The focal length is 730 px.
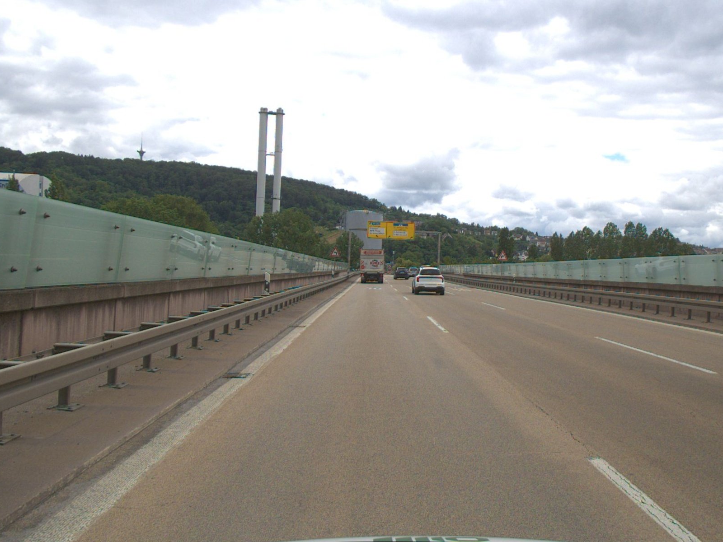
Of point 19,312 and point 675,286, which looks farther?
point 675,286

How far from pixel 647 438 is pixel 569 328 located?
1385 centimetres

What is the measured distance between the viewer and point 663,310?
27.8 metres

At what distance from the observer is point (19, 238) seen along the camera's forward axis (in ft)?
26.2

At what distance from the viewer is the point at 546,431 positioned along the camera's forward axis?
23.0 feet

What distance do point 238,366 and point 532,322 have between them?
12.9 m

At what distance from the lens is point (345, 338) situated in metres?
16.3

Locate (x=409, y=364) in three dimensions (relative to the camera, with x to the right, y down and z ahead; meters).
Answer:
(0.79, 1.46, 11.97)

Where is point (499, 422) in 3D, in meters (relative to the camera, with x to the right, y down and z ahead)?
(1.41, 1.48, 7.42)

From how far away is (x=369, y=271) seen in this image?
76.1m

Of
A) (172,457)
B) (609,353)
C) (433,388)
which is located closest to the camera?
(172,457)

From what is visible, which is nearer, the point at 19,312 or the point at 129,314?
the point at 19,312

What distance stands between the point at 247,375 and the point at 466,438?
15.5 feet

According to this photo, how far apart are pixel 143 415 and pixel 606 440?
175 inches

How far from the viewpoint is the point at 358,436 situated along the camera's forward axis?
6.77m

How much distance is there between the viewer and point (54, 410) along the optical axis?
7.25 meters

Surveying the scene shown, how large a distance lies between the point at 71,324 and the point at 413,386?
14.9 feet

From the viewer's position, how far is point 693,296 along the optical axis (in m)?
25.2

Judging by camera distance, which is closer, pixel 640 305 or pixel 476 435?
pixel 476 435

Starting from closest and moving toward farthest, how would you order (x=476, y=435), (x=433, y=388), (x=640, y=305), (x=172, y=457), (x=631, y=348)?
(x=172, y=457), (x=476, y=435), (x=433, y=388), (x=631, y=348), (x=640, y=305)

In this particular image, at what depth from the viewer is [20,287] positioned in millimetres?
8257

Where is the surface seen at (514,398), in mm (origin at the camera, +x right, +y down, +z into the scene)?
(1866, 1483, 8844)

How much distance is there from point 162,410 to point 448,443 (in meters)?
3.02
